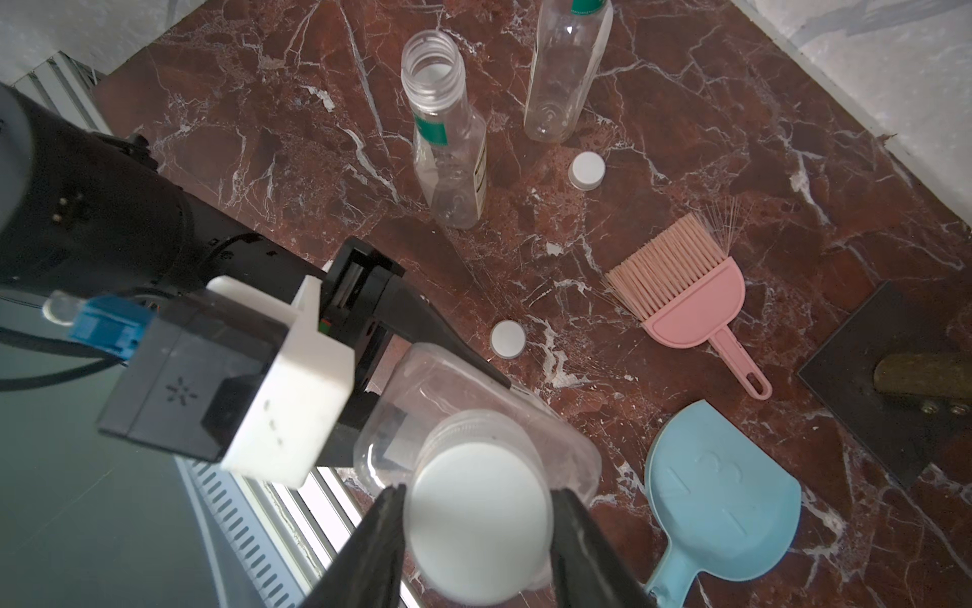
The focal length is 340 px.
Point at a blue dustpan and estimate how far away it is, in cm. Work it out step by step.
Location: (724, 497)
Edges: (650, 503), (800, 504)
Apparent size = sqrt((800 - 650)^2 + (504 - 503)^2) = 150 px
Real size: about 14.5 cm
Distance = focal length * real size / apparent size = 340 * 14.5 / 150 = 32.9 cm
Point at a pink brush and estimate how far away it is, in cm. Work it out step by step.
Location: (680, 283)
Edges: (673, 347), (745, 290)
Apparent size = sqrt((745 - 673)^2 + (347 - 290)^2) = 92 px
Real size: about 10.0 cm
Distance = focal length * real size / apparent size = 340 * 10.0 / 92 = 37.0 cm
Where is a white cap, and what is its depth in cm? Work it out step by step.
Location: (589, 163)
Edges: (580, 189), (593, 152)
Apparent size = sqrt((593 - 580)^2 + (189 - 152)^2) = 39 px
Real size: about 4.3 cm
Distance = focal length * real size / apparent size = 340 * 4.3 / 39 = 37.5 cm
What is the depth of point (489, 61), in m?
0.433
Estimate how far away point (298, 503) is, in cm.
37.0
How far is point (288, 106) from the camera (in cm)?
43.7
